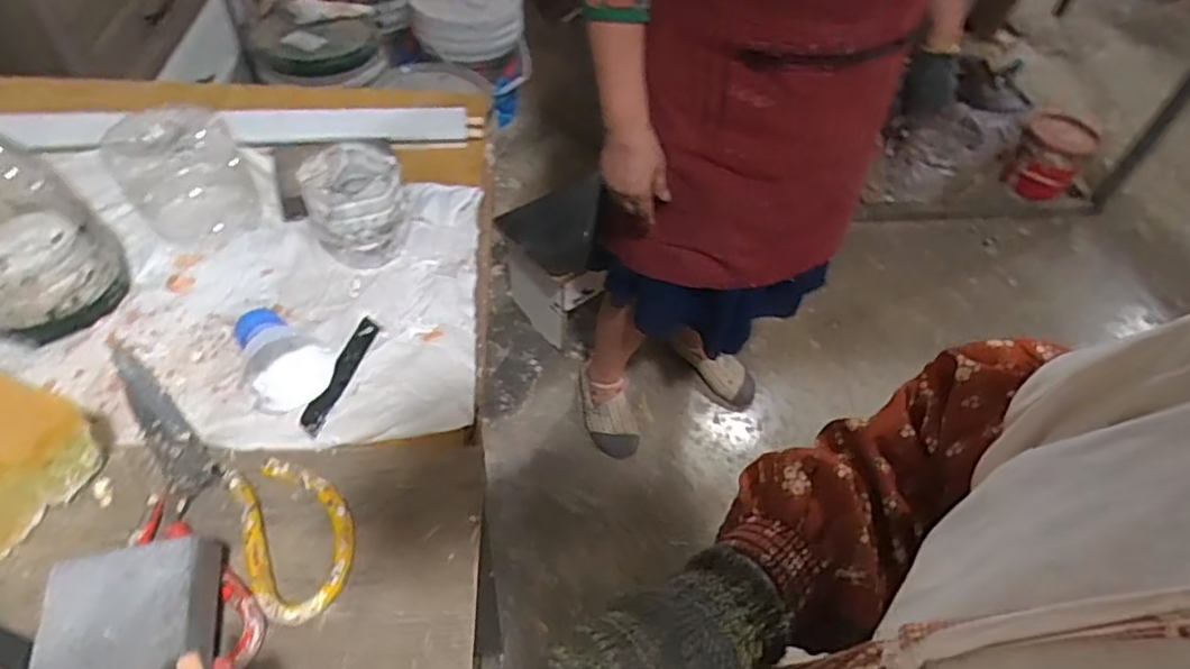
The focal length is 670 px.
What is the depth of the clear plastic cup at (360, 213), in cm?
51.8
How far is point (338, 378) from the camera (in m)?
0.461
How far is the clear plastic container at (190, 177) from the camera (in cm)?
51.8
